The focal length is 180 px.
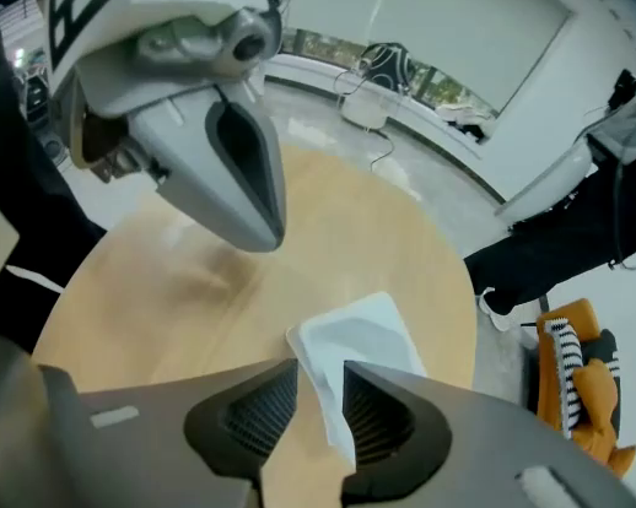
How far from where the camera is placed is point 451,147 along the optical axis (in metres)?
1.80

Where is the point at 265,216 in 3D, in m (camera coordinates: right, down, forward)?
(-0.034, -0.025, 0.121)

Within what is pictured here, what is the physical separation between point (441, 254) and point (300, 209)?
0.782 ft

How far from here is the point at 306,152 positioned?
0.33 metres

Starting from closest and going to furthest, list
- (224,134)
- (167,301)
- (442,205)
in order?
(224,134) < (167,301) < (442,205)

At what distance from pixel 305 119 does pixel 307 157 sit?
5.109 ft

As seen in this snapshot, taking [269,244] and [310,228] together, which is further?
[310,228]

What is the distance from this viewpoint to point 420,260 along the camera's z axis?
25.8 centimetres

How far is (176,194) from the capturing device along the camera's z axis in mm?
84

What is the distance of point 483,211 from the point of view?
149.4 centimetres

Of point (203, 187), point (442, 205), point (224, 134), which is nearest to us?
point (203, 187)

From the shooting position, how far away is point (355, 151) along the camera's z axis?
135.0 centimetres

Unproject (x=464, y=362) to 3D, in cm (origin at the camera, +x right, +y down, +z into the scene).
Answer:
(20.4, 14.6, 19.0)

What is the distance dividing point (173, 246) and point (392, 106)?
8.330ft

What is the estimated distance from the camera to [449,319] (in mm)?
219

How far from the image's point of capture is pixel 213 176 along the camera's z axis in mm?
85

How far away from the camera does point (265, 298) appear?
0.18 meters

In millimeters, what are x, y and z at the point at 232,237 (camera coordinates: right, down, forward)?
(-56, -11, 116)

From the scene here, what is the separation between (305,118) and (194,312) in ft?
6.10

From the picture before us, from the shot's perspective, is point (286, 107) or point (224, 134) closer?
point (224, 134)

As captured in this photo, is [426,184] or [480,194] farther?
[480,194]

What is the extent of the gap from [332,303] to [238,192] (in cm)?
14.1

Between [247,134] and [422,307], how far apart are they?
10.32 inches
